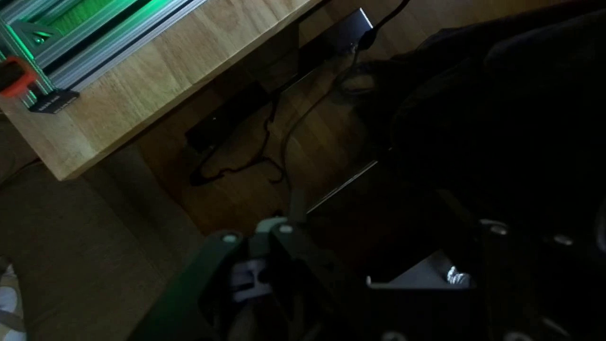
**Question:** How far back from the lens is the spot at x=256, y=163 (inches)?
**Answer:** 44

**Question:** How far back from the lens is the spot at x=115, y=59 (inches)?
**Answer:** 15

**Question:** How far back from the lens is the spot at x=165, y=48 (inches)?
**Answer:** 15

